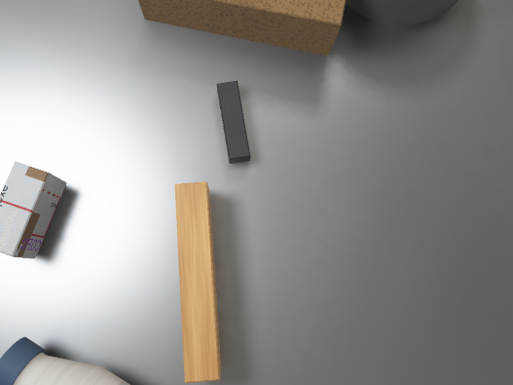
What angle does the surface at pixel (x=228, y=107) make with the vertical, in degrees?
Approx. 90 deg.
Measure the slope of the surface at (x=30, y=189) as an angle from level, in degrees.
Approx. 0 deg.
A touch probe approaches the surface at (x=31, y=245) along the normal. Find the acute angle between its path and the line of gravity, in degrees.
Approx. 90 deg.
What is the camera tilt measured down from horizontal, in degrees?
Approx. 80 deg.
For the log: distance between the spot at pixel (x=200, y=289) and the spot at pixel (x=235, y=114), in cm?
Approx. 11.3 cm.
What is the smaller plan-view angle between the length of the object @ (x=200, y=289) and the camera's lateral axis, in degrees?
Approx. 85 deg.
